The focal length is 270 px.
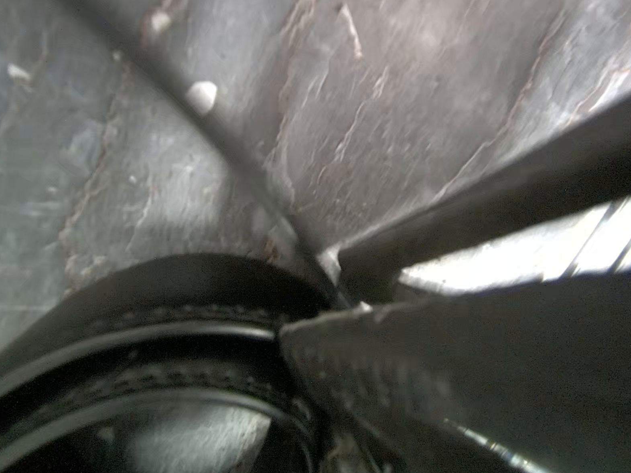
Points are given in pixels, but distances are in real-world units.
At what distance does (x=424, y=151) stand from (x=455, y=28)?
3.6 cm

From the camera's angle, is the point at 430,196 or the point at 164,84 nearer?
the point at 164,84

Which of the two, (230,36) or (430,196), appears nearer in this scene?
(230,36)

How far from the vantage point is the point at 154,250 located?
0.073 m

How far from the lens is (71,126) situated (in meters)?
0.061

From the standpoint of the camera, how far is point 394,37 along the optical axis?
78mm

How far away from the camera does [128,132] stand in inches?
2.53

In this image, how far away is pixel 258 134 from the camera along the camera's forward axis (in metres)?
0.073

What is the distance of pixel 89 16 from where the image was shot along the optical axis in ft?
0.187

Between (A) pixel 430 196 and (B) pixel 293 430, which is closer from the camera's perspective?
(B) pixel 293 430

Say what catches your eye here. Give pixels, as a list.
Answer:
- tight coil (138, 350)

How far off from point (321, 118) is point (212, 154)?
3.2cm

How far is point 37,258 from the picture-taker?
65 mm

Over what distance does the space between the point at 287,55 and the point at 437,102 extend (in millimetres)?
51

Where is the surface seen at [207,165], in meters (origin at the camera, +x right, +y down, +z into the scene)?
(-0.029, -0.018, 0.071)

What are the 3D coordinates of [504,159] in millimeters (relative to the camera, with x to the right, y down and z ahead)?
(72, -27, 102)

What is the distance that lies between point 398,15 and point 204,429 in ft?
0.444

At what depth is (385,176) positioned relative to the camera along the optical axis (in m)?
0.088
